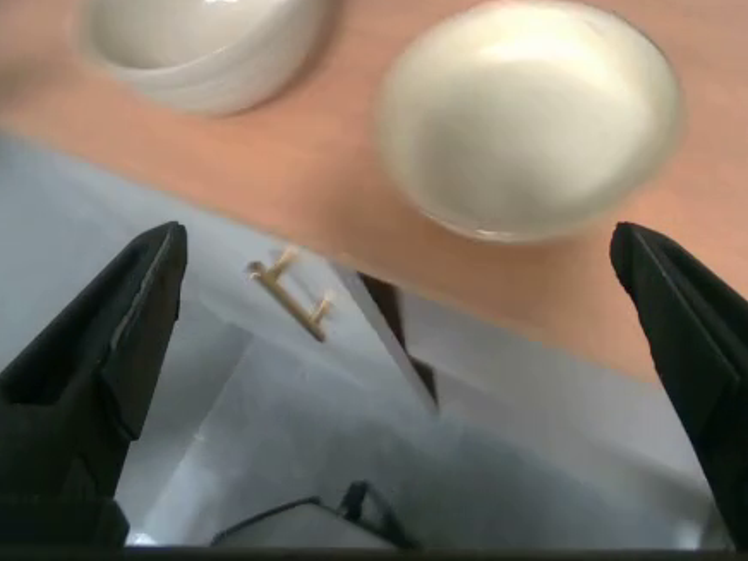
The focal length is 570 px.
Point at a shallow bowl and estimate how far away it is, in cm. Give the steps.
Pixel: (527, 115)
Opposite edges: (376, 120), (680, 120)
Span in pixels = 680 - 376 = 304 px
Real span ~ 15.2 cm
Distance = focal length * real span / span in pixels = 570 * 15.2 / 304 = 28.5 cm
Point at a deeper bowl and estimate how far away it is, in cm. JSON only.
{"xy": [208, 12], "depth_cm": 36.6}
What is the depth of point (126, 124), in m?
0.386
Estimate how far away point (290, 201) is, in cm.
31.7
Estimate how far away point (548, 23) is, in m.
0.309
